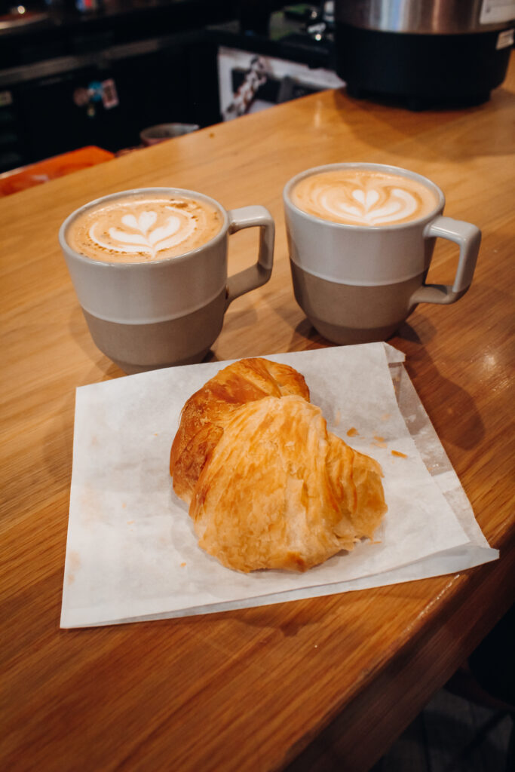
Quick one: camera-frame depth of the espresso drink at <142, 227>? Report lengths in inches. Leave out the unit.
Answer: 18.8
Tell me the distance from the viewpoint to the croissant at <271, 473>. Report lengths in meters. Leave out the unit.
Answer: 0.374
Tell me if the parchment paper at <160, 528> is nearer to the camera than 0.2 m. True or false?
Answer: False.
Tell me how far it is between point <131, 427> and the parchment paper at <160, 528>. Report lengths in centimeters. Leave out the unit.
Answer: 6.4
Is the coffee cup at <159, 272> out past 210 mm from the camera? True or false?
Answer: True.
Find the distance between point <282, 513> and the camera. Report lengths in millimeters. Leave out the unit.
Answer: 370
